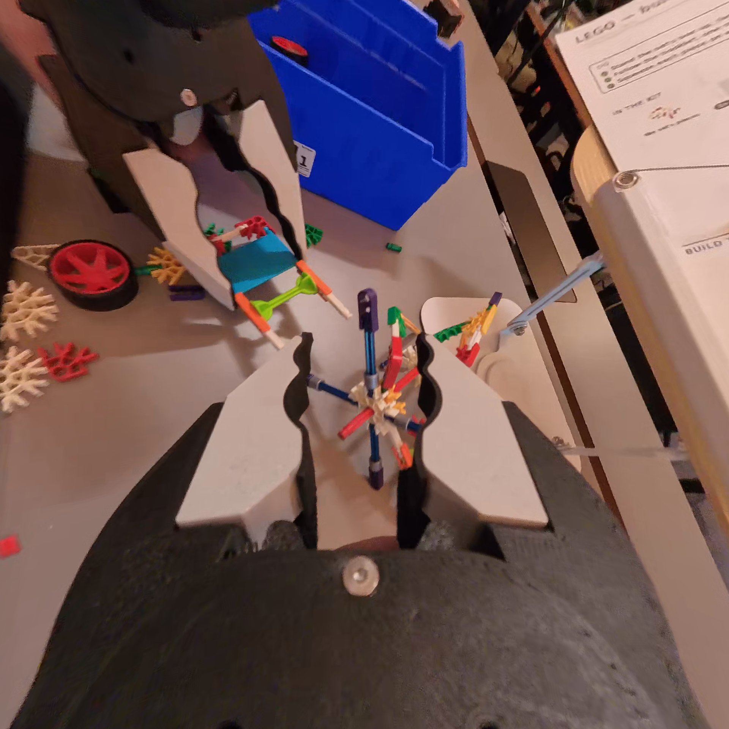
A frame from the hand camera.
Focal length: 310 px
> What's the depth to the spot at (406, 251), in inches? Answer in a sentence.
From the viewpoint of this photo, the spot at (406, 251) is 13.7 in away.
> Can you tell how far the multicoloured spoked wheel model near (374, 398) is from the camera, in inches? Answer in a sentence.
In camera coordinates, the multicoloured spoked wheel model near (374, 398) has a depth of 7.6 in.
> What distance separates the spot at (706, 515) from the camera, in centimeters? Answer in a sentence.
The spot at (706, 515) has a depth from the camera of 195.4 cm.
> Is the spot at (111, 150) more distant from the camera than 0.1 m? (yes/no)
yes
